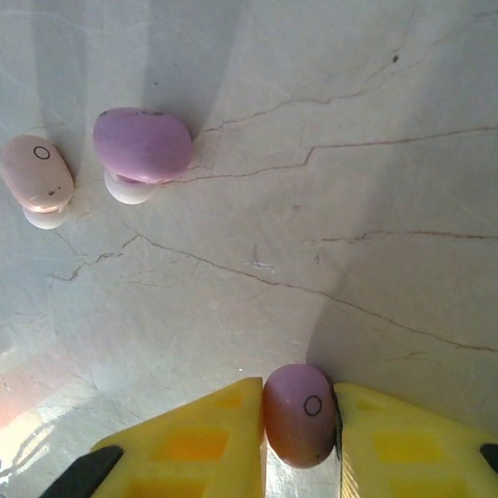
In this image, the depth of the pink earbud near (x=36, y=175) is roughly 10.9 centimetres.
The longest visible dimension of the pink earbud near (x=36, y=175) is 2.5 centimetres.
The pink earbud near (x=36, y=175) measures 1.6 centimetres across.
Looking through the camera, the lilac earbud near (x=301, y=412) is about 8.2 centimetres away.
The estimated distance from the pink earbud near (x=36, y=175) to the lilac earbud near (x=301, y=412) is 9.2 centimetres.
